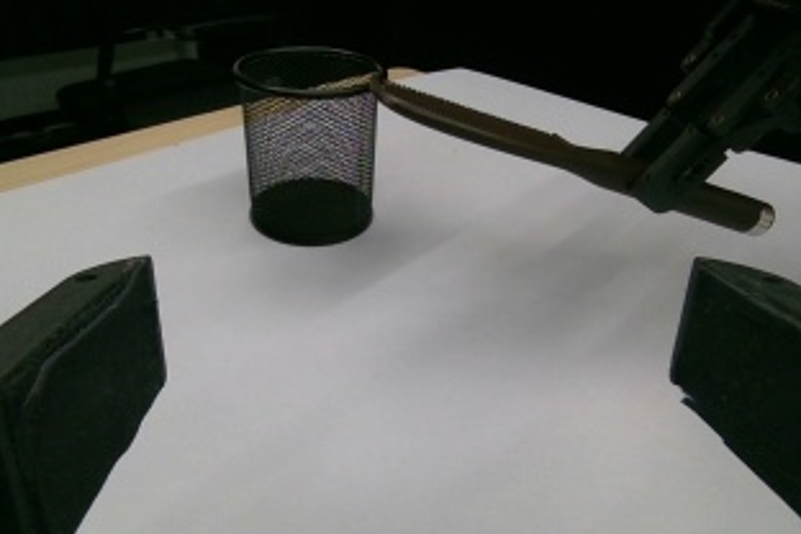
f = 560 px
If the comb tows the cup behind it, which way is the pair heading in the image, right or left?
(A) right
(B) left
A

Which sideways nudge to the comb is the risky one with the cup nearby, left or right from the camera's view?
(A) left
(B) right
A

